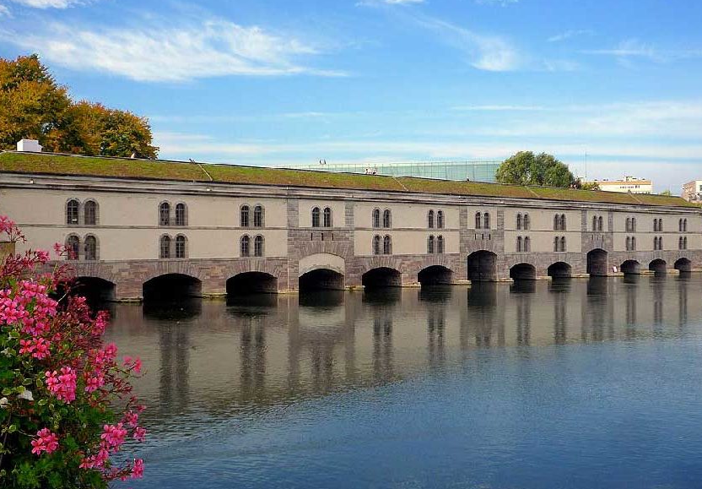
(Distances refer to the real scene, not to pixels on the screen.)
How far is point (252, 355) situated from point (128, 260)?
20.2m

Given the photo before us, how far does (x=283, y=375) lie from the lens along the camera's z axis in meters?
24.6

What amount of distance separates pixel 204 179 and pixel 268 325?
634 inches

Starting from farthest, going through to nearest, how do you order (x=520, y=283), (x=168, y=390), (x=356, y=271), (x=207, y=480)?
(x=520, y=283) → (x=356, y=271) → (x=168, y=390) → (x=207, y=480)

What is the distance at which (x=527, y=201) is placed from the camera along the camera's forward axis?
227 ft

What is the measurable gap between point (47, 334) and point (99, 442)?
1814mm

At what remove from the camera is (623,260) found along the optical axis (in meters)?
78.6

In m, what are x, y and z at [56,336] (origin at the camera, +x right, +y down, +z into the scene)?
(-3.69, 1.15, 9.01)

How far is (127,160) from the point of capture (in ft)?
157

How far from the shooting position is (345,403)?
68.4 feet

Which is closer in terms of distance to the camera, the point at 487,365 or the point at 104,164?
the point at 487,365

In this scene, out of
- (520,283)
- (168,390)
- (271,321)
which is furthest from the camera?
(520,283)

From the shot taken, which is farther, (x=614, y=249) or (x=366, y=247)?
(x=614, y=249)

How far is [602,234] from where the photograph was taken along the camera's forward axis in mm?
76544

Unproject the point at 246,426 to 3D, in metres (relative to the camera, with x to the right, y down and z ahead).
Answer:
(-2.70, 4.69, 18.56)

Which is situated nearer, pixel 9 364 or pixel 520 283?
pixel 9 364

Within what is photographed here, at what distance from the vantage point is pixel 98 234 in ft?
144

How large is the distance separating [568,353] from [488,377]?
6465 mm

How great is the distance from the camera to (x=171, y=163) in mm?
49996

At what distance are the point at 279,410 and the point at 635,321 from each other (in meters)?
26.6

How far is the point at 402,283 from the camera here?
60.0m

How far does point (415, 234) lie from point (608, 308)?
61.6ft

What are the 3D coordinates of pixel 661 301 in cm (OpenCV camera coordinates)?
(2200, 406, 5066)
